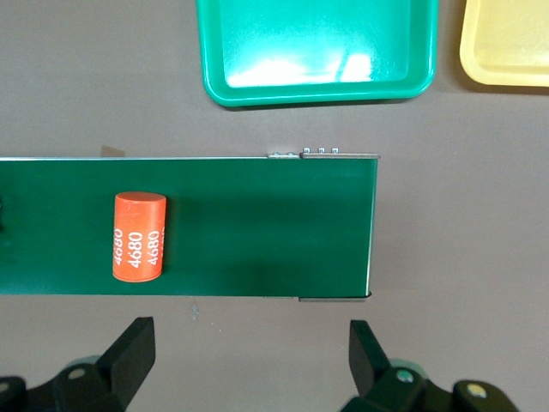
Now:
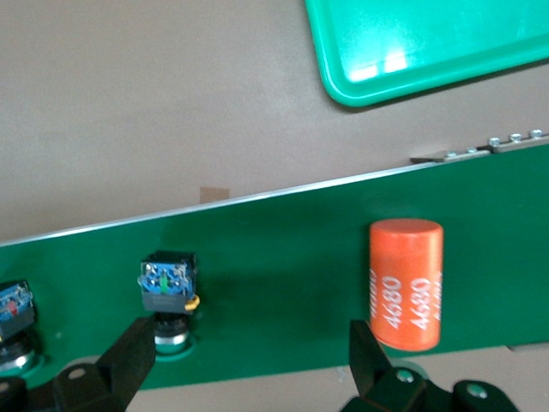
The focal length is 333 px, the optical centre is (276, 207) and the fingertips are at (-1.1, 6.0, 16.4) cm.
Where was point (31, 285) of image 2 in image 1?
out of view
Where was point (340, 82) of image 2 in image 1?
[216, 86]
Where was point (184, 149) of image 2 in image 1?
[93, 113]
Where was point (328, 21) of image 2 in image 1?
[217, 36]
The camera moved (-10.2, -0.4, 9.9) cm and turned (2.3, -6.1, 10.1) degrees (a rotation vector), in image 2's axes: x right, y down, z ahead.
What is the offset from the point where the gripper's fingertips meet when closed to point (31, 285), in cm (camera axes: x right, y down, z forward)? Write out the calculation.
Same point in image 1: out of view, so can't triangulate
Estimated depth: about 28.2 cm
Right of the camera: about -21.1 cm
Down from the camera: about 6.7 cm
Offset = (right, down, depth) - fingertips = (-21.1, 6.7, 28.2) - (-1.1, 6.0, 16.4) = (-20.0, 0.7, 11.8) cm
If I closed now, would that point be between the fingertips? no
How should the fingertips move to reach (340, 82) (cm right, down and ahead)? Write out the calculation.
Same point in image 1: (216, 86)
Lens distortion: small
With the camera's turn undone = (216, 86) rotated by (-2.3, 6.1, -10.1) degrees = (234, 112)
Disparity in x = 234 - 340 = -106 px
Pixels from centre = 234 - 276 = -42 px
Depth = (focal length * move right - pixels from centre * move ahead) / disparity = (333 * (-10.2) - (-42) * 9.9) / (-106) = (-3396.6 - (-415.8)) / (-106) = -2980.8 / (-106) = 28.1 cm
Right of the camera = (x - centre x) * depth / focal length = (340 - 276) * 28.1 / 333 = 5.4 cm
Down from the camera = (y - centre y) * depth / focal length = (82 - 207) * 28.1 / 333 = -10.5 cm
Offset = (right, down, depth) - fingertips = (5.4, -10.5, 28.1) - (-1.1, 6.0, 16.4) = (6.5, -16.5, 11.7) cm
If I closed now, would that point be between the fingertips? no
